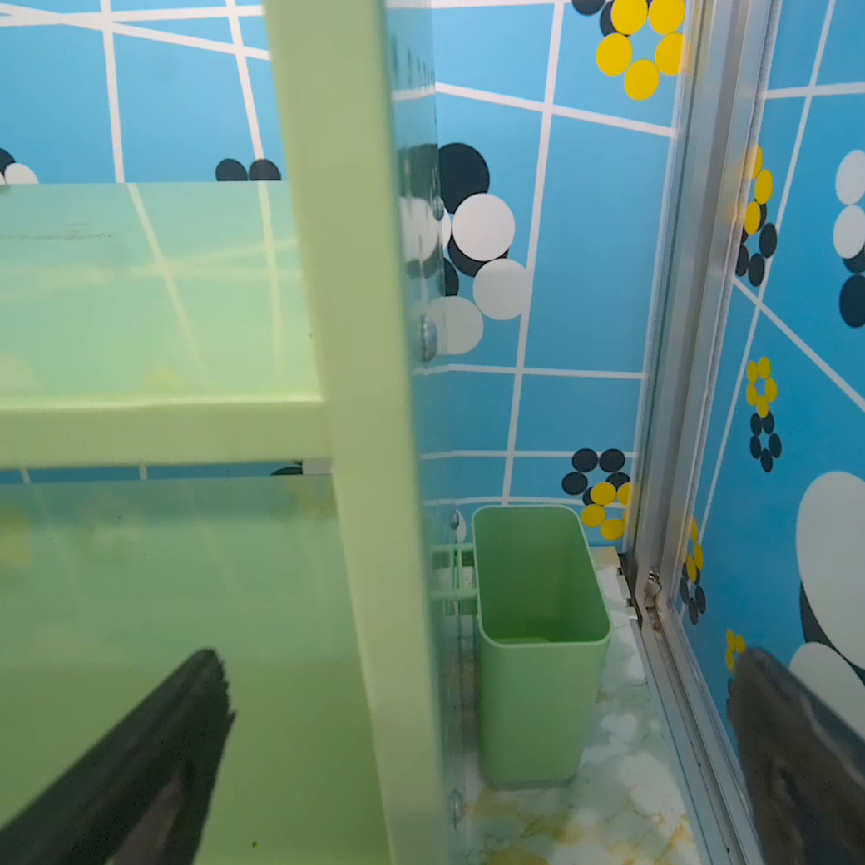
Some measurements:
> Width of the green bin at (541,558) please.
0.056 m.
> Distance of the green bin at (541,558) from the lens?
0.325 m.
